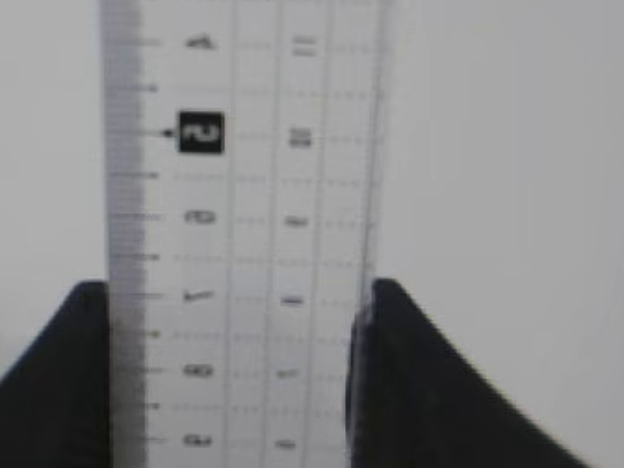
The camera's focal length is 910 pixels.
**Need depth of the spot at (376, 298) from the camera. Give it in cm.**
The distance between the lens and the spot at (376, 298) is 11.1 centimeters.

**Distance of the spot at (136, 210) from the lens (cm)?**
The spot at (136, 210) has a depth from the camera of 10.0 centimeters.

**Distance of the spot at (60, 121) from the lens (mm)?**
The spot at (60, 121) lies at roughly 481 millimeters from the camera.

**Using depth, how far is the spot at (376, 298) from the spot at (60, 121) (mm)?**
Taking depth into account, the spot at (376, 298) and the spot at (60, 121) are 403 millimeters apart.

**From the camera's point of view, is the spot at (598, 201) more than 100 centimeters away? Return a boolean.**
False

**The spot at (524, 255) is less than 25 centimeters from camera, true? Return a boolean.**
False

